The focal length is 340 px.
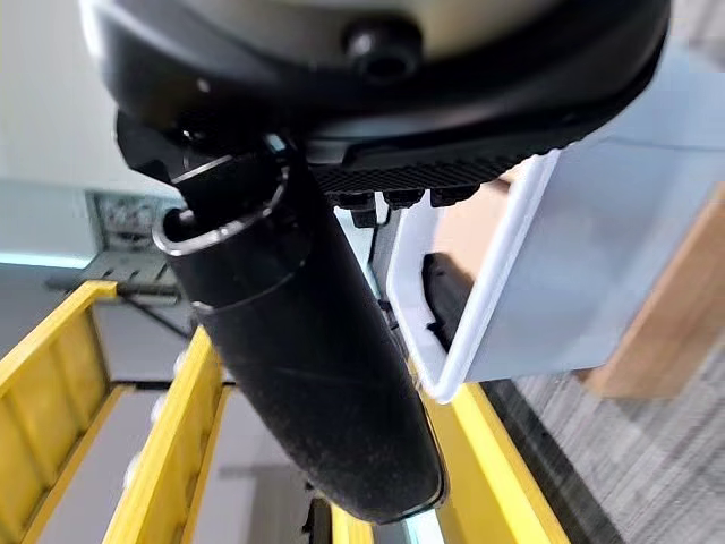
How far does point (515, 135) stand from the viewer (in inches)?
2.23

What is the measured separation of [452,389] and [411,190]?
0.441 m

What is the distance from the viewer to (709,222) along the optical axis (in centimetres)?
44.7

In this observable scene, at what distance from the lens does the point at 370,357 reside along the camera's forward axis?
0.064 metres

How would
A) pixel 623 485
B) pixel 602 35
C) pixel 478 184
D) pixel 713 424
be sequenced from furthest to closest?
pixel 623 485 > pixel 713 424 > pixel 478 184 > pixel 602 35

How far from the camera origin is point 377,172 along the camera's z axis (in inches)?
2.76

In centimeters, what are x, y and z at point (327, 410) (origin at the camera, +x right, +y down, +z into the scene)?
(-0.6, 2.4, 6.3)

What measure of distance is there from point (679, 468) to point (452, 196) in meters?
0.803

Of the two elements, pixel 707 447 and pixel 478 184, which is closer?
pixel 478 184

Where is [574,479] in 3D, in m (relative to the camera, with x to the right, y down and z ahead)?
(0.488, 0.463, 0.787)

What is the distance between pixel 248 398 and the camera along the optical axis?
0.065 m

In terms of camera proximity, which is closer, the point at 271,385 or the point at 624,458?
the point at 271,385

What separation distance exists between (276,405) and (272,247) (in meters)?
0.030

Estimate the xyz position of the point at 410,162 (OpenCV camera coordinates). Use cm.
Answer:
(0.9, -2.2, 6.5)

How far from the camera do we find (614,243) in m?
0.443

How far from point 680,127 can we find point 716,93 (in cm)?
5.2

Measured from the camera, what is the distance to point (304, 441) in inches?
2.60

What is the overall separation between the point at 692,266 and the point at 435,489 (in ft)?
1.976

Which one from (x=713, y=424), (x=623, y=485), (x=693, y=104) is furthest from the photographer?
(x=623, y=485)

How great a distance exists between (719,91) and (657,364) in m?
0.404

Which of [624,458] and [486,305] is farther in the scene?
[624,458]

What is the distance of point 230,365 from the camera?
0.061m

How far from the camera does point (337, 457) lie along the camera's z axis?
0.068 metres
